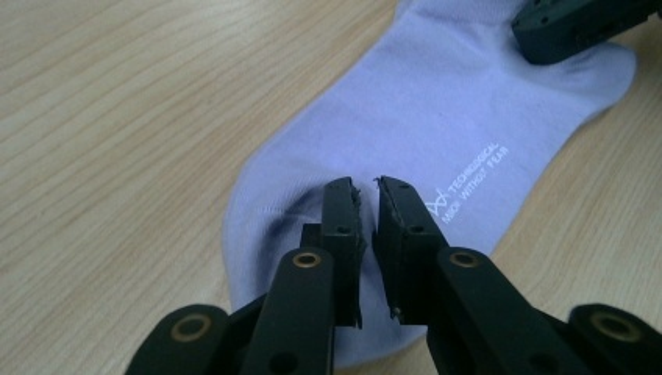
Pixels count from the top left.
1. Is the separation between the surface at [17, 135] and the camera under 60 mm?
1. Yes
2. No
2. No
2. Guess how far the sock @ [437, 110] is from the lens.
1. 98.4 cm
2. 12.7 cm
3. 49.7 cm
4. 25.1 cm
2. 12.7 cm
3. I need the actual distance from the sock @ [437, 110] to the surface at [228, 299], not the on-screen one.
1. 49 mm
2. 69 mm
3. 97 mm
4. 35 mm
3. 97 mm
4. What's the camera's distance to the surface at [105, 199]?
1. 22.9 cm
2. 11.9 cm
2. 11.9 cm
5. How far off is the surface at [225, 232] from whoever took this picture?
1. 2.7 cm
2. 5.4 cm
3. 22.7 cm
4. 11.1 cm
4. 11.1 cm
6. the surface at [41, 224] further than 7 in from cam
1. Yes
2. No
2. No
